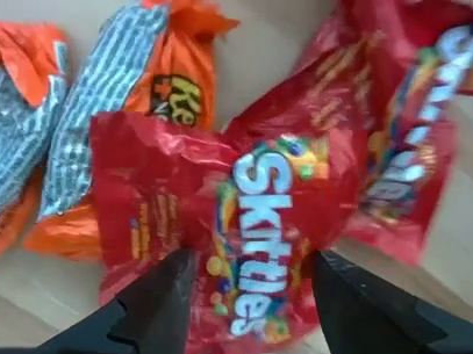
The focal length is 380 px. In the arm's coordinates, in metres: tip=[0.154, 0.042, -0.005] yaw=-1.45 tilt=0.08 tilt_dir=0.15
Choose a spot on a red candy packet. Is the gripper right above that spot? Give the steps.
Red candy packet: at (244, 197)
Where the gripper would land: (262, 270)
Error right in the picture ≈ -0.006 m
Error up in the picture ≈ 0.024 m
Picture right, in the arm's axes = (cos(yaw), sin(yaw)) = (cos(-1.45), sin(-1.45)) = (0.121, -0.993)
Picture up, in the arm's axes = (-sin(yaw), cos(yaw)) = (0.993, 0.121)
Move = error right · picture right + error up · picture up = -0.006 · (0.121, -0.993) + 0.024 · (0.993, 0.121) = (0.023, 0.009) m
Goal = tip + move = (0.154, 0.042) + (0.023, 0.009) = (0.177, 0.051) m
Length of the move = √(0.023² + 0.009²) = 0.025 m
Lined up (within 0.02 m)? 0.025 ≥ 0.02, so no
